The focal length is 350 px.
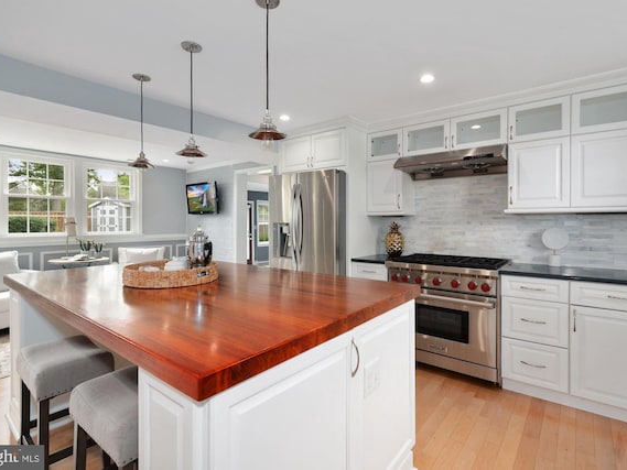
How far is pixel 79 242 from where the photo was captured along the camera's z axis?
562 centimetres

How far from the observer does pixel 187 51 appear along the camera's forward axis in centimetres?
223

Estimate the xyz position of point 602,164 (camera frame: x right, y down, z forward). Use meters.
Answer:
(2.13, -0.52, 2.50)

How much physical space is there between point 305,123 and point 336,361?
308 cm

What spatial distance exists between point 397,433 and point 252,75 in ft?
8.17

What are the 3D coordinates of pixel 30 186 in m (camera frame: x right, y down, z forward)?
(-4.24, -0.73, 5.26)

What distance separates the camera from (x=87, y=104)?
2708 mm

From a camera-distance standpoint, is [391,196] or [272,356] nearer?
[272,356]

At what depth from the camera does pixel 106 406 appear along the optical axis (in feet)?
3.79

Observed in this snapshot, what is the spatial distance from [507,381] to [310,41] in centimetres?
289

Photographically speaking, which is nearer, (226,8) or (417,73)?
(226,8)

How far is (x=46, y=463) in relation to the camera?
5.43ft

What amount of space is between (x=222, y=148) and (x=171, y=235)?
3.51 m

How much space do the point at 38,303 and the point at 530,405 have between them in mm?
3096

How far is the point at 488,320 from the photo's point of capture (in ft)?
8.95

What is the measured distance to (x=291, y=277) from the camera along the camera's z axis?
199 centimetres

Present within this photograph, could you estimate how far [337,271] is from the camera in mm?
3583

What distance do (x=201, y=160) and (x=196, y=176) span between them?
2.11 ft

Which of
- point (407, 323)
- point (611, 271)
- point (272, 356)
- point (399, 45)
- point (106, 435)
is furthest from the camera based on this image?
point (611, 271)

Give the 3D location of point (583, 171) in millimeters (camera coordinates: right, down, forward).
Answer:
(2051, -485, 2578)

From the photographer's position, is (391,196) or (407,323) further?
(391,196)

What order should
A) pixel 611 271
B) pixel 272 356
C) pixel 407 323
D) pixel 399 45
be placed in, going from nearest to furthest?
pixel 272 356 < pixel 407 323 < pixel 399 45 < pixel 611 271

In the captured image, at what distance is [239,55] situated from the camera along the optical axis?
90.6 inches
